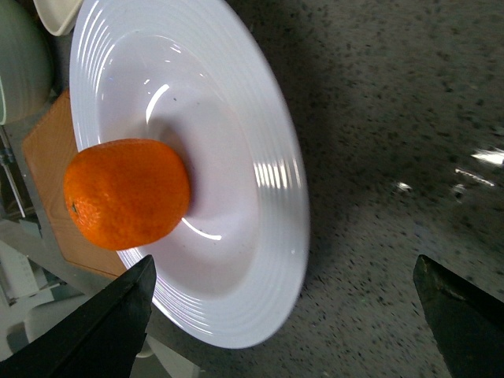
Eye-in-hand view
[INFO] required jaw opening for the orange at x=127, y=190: 72 mm
